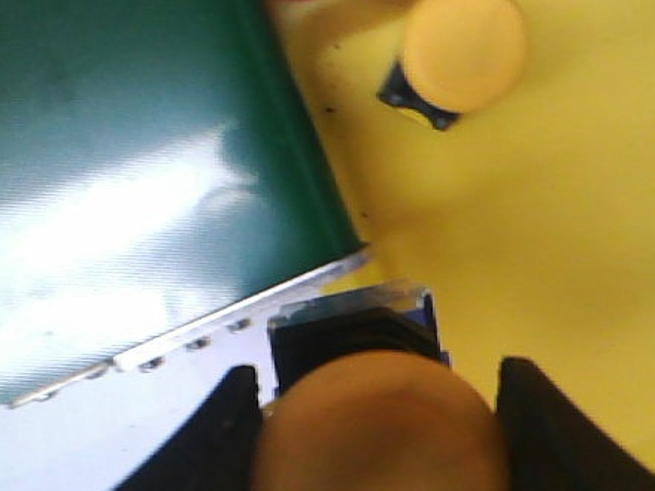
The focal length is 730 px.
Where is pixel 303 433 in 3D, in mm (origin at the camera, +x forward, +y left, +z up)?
(97, 3, -24)

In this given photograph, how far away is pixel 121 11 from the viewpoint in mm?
213

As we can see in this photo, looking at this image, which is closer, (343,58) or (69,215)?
(69,215)

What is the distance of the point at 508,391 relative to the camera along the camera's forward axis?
4.09 inches

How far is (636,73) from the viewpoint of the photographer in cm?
28.8

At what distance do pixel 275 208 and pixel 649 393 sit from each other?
0.184 meters

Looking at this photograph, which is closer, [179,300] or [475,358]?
[179,300]

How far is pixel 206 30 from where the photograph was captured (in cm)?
21.5

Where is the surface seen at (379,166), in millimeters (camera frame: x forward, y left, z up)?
(287, -21, 31)

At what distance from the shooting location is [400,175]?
0.288 meters

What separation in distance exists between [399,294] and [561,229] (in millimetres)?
182

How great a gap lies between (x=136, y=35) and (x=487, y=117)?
0.139 metres

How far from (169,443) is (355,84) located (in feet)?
0.697

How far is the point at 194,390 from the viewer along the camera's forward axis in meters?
0.295

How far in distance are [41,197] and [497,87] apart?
0.136 metres

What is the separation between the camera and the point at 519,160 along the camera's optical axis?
0.289m

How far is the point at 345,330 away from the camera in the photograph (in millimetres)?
117

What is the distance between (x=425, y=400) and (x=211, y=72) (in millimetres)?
146

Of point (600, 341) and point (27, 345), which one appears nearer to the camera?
point (27, 345)

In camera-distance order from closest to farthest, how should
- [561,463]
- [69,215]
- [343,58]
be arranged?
[561,463], [69,215], [343,58]

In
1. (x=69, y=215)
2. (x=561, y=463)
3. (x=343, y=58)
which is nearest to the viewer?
(x=561, y=463)

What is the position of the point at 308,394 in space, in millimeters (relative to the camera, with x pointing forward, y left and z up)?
(100, 3, -20)

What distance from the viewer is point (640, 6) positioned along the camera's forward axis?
0.285 meters
